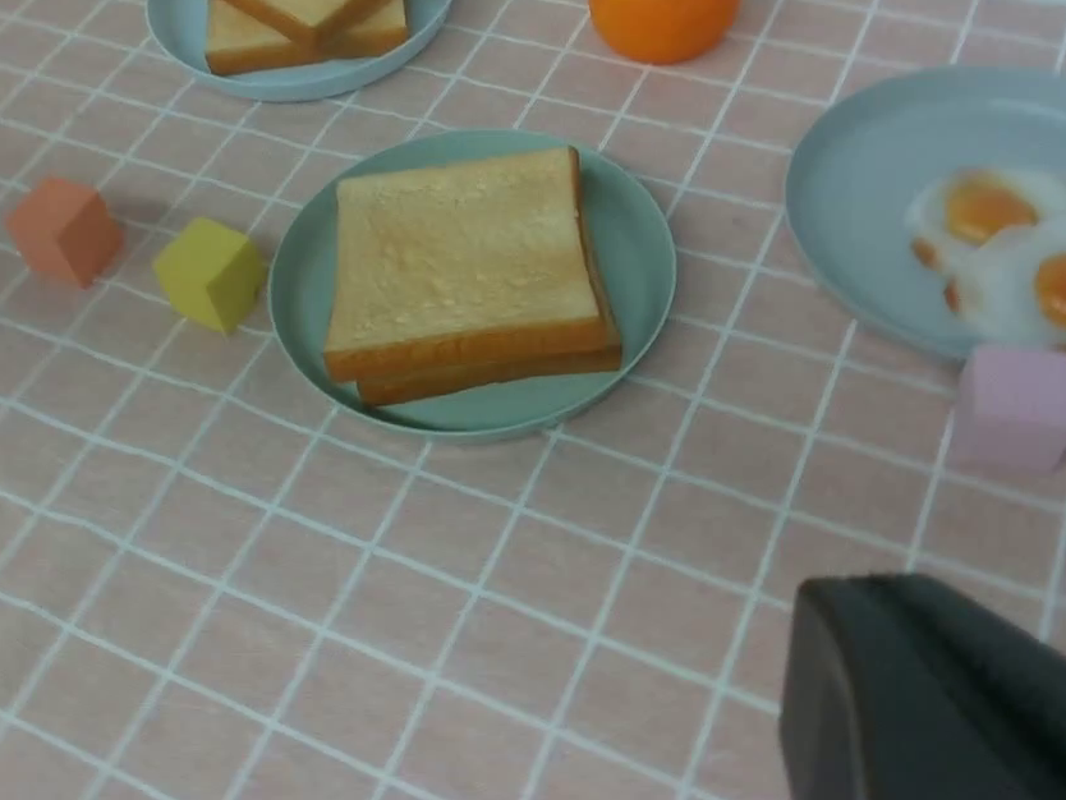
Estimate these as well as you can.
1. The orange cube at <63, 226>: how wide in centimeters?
4.9 centimeters wide.
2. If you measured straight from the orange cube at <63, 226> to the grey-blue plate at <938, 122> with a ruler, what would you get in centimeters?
My estimate is 42.7 centimeters.
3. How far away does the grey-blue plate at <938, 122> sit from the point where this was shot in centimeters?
About 56.7 centimeters from the camera.
